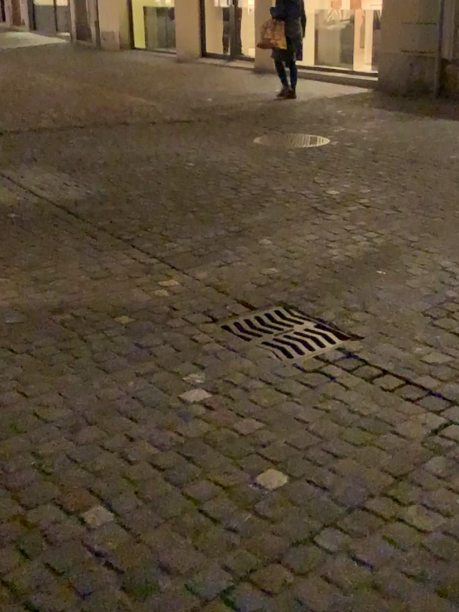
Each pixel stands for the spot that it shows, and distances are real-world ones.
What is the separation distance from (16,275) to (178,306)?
35.2 inches

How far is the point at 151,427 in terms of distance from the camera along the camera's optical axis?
2649 millimetres

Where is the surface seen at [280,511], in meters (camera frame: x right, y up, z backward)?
(0.13, -0.54, -2.20)

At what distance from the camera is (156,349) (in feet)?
10.6

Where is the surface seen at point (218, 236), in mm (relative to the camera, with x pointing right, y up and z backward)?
(-65, 386, -4572)

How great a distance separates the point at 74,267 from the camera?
4.13 meters

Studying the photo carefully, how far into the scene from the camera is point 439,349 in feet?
10.4

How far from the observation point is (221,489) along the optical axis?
2.31 m

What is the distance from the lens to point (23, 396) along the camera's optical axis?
2858 millimetres

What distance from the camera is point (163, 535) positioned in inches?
83.2

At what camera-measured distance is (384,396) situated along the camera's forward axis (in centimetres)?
282

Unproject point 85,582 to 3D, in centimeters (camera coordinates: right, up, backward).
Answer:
(-33, -63, -195)

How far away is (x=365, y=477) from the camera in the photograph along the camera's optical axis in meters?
2.35
